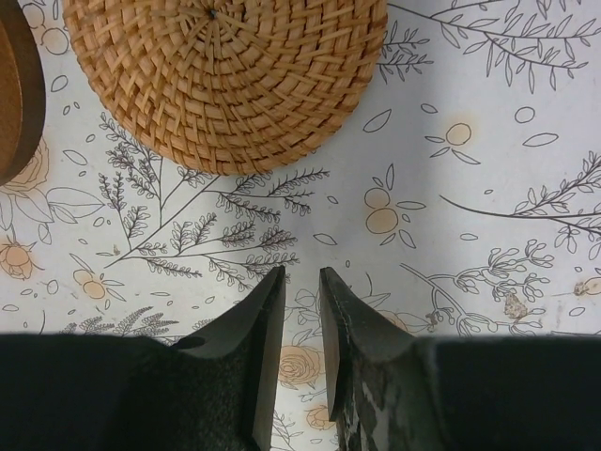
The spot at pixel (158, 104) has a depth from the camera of 5 inches.
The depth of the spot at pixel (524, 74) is 5 inches.
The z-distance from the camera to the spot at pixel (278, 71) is 5 inches.
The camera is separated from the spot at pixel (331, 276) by 5 inches.
